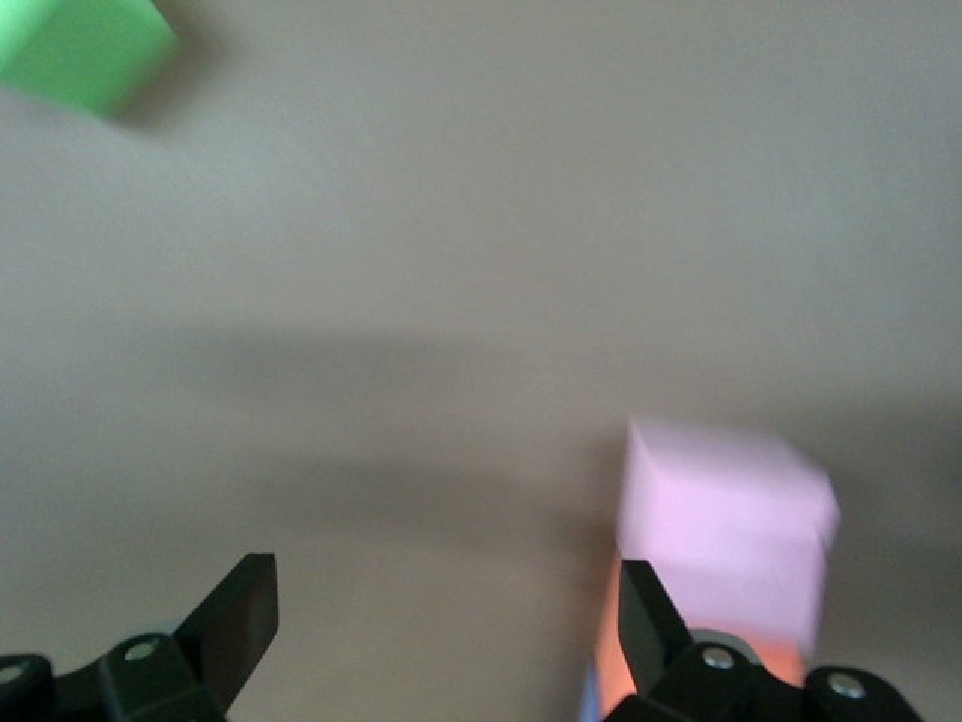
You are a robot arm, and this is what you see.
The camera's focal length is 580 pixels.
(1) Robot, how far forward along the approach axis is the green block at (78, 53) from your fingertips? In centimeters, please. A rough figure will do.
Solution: 10 centimeters.
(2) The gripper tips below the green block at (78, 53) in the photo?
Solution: Yes.
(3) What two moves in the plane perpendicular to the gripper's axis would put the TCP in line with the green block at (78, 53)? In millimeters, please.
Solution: Left: 163 millimeters and up: 188 millimeters.
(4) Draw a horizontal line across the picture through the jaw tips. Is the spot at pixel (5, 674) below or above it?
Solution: Below.
